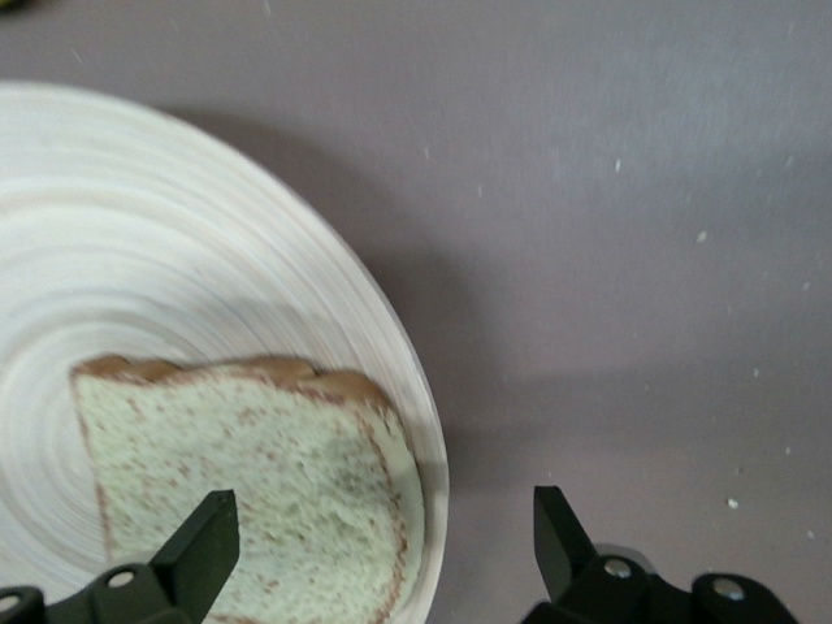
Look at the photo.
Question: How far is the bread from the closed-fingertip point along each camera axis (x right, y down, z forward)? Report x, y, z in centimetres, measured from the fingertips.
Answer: (-3.0, -1.1, 2.2)

